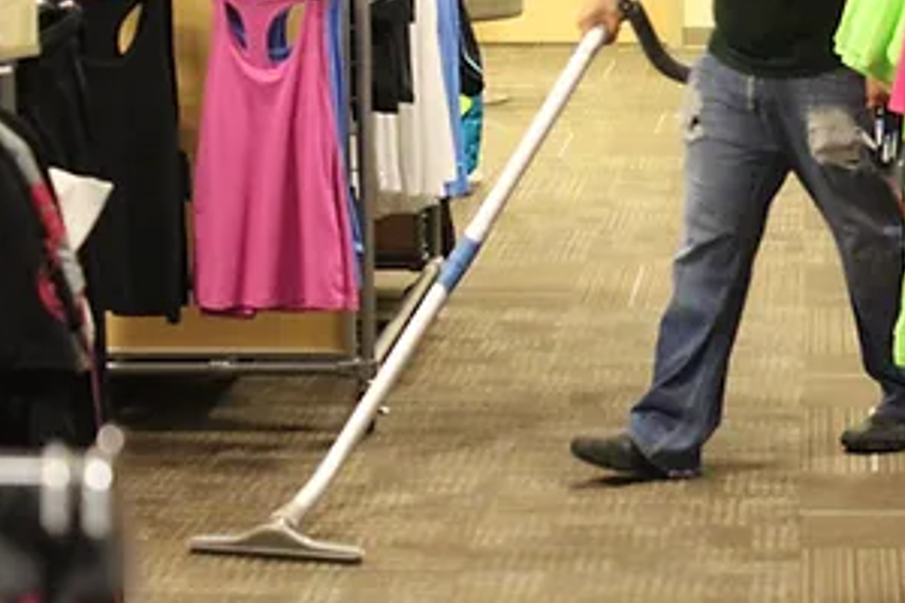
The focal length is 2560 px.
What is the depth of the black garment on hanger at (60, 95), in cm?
425.8
